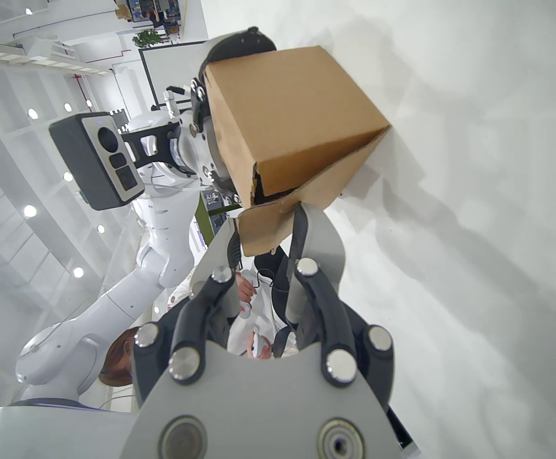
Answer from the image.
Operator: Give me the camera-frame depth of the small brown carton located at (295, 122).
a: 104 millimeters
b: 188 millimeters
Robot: a
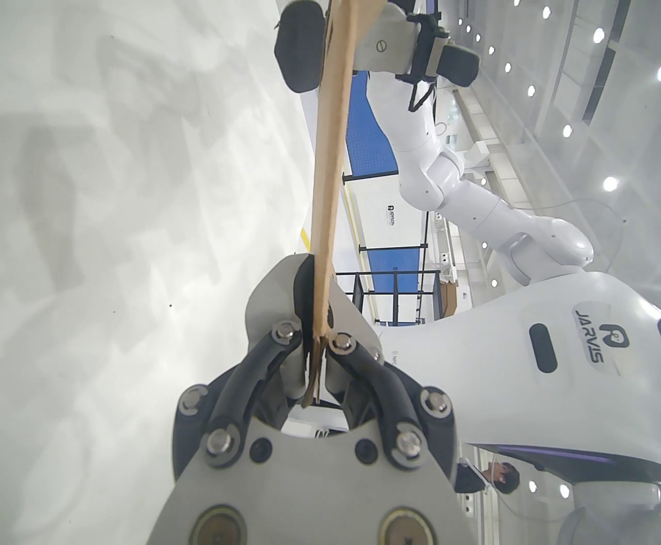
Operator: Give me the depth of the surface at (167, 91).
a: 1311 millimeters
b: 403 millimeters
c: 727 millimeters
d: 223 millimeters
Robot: d
